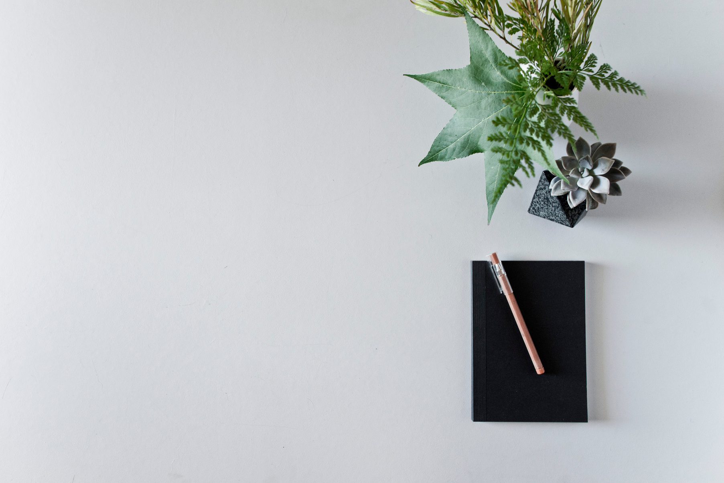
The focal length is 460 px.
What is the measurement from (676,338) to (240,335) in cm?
66

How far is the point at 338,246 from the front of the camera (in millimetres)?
707

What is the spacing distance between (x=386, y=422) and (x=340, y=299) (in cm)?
20

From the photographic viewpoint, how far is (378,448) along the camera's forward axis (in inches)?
27.3

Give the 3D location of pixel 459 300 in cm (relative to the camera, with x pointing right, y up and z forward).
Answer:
(15, -9, 69)

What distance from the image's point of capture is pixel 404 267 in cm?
70

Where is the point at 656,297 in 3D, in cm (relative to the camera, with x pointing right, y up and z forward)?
(44, -8, 69)

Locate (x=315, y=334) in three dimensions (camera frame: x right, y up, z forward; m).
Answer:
(-0.07, -0.14, 0.70)

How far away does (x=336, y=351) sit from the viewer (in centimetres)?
70

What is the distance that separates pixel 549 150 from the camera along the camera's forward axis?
524 millimetres

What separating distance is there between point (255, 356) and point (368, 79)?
1.53 ft

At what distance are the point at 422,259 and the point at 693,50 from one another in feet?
1.71

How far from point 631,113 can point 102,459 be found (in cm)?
98

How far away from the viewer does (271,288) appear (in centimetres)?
71

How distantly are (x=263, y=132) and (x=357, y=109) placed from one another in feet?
0.50

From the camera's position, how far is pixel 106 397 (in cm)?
71

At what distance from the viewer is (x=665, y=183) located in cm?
69

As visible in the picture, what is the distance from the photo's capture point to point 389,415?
2.27 feet
